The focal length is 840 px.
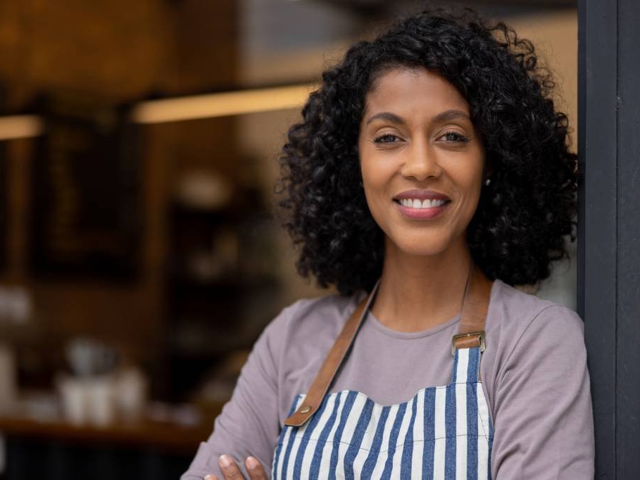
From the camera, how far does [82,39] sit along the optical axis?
17.2 ft

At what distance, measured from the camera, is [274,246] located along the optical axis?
19.3ft

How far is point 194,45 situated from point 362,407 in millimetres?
4680

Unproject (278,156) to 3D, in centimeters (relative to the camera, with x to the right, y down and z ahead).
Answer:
(-9, -18, 176)

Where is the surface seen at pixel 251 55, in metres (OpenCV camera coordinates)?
(-0.47, -1.25, 5.66)

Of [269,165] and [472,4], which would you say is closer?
[472,4]

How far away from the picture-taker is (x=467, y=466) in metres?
1.22

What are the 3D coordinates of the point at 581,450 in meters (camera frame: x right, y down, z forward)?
(0.36, 0.29, 1.16)

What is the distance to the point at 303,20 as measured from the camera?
17.7ft

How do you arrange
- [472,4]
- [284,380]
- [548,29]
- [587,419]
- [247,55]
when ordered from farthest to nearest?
[247,55], [548,29], [472,4], [284,380], [587,419]

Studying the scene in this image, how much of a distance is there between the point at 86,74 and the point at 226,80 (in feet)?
3.12

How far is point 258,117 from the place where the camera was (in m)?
5.94

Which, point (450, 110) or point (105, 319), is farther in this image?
point (105, 319)

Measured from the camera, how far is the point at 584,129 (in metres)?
1.29

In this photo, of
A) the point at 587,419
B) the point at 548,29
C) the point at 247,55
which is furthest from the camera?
the point at 247,55

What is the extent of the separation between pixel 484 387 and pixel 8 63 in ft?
14.9

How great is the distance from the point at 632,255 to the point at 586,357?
0.54 feet

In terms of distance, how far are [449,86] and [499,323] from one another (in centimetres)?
39

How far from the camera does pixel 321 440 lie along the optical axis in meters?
1.35

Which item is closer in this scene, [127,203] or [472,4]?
[472,4]

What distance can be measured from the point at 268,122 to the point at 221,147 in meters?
0.38

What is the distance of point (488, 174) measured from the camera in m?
1.44

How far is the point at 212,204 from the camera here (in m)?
5.73
